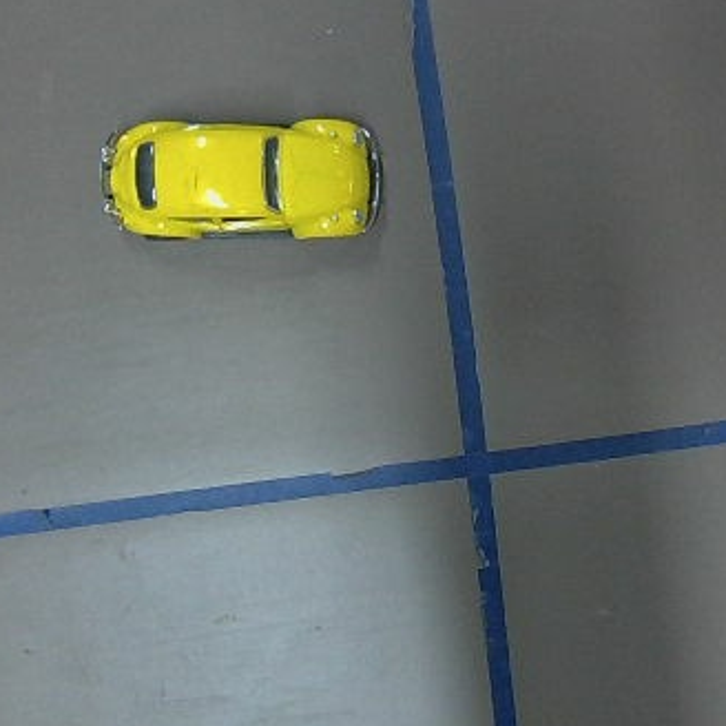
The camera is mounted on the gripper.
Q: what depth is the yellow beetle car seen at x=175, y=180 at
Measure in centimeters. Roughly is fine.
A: approx. 39 cm
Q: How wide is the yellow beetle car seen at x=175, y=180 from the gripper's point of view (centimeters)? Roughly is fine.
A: approx. 4 cm
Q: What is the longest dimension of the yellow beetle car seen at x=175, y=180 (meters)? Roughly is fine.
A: approx. 0.11 m
